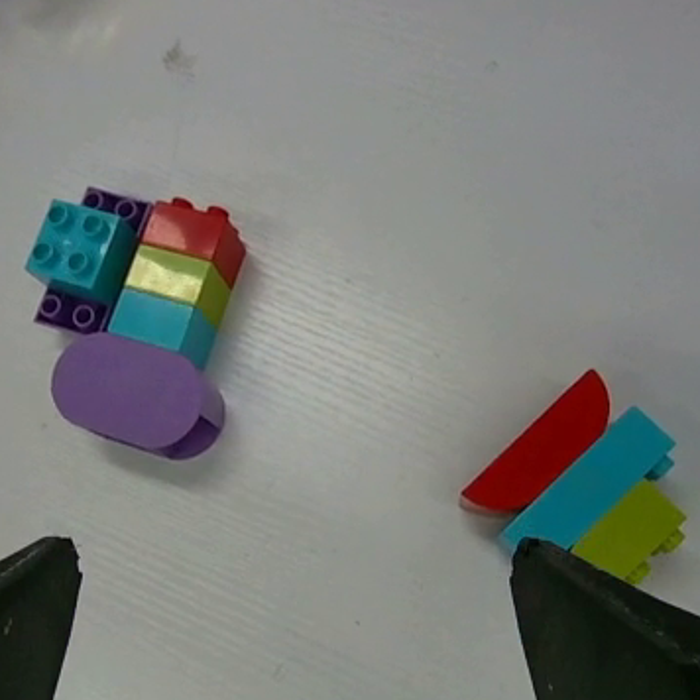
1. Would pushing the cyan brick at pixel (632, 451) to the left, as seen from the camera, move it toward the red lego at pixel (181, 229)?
yes
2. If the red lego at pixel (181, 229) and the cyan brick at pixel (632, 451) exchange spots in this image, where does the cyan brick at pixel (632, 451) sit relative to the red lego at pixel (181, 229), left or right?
left
